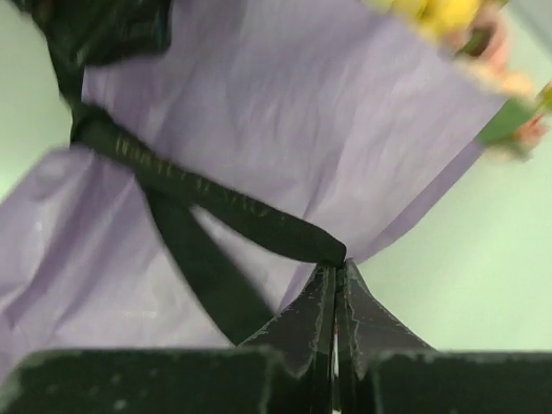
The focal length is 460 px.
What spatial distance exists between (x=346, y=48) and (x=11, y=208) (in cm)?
19.9

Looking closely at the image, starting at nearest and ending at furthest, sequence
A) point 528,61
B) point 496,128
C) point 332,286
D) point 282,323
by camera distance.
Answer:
point 282,323, point 332,286, point 496,128, point 528,61

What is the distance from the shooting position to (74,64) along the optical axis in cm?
23.0

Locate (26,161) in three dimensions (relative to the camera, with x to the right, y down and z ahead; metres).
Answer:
(-0.144, -0.027, 0.289)

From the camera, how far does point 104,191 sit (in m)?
0.276

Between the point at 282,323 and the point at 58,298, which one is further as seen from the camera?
the point at 58,298

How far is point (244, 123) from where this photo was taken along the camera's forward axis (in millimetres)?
276

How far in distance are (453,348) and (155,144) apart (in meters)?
0.269

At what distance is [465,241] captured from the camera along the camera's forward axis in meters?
0.363

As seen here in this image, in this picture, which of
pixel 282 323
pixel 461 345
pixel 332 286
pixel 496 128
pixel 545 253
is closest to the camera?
pixel 282 323

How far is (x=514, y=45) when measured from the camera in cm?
41.0

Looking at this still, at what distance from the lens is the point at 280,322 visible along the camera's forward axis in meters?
0.092

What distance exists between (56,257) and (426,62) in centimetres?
22.5

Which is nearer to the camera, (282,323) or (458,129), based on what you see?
(282,323)

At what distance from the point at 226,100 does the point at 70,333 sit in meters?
0.155

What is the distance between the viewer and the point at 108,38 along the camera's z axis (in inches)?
8.82

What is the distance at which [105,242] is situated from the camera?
0.270m

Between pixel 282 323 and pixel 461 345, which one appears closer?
pixel 282 323

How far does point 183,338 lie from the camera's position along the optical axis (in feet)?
0.862

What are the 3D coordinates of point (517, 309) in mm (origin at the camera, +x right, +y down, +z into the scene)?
(211, 90, 369)

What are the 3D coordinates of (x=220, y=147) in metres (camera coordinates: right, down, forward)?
(-0.032, -0.035, 0.280)

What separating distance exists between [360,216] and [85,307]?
6.16 inches

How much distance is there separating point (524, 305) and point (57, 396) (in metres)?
0.417
